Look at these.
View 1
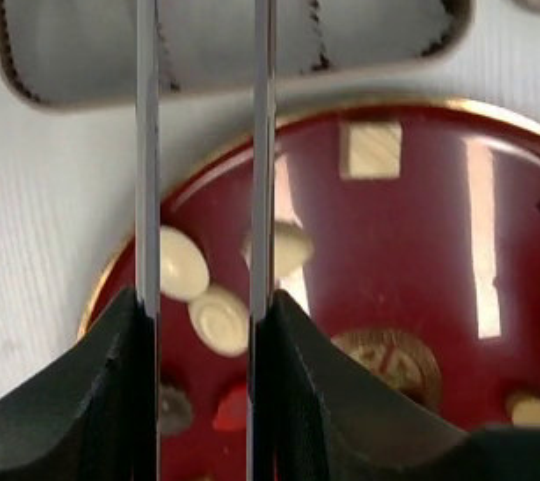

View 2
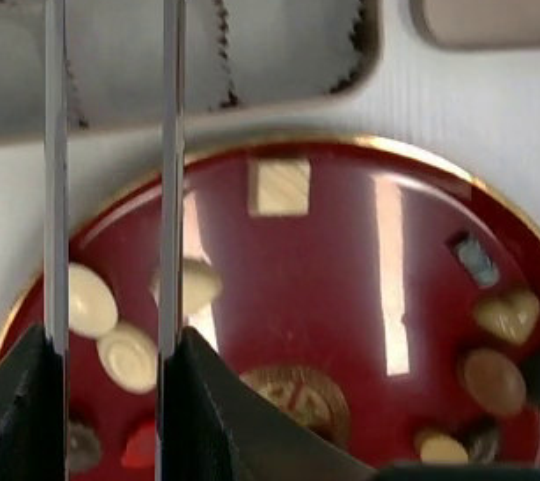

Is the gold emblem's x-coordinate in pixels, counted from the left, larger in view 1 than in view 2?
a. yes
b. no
a. yes
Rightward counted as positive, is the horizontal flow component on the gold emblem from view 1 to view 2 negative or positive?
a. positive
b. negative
b. negative
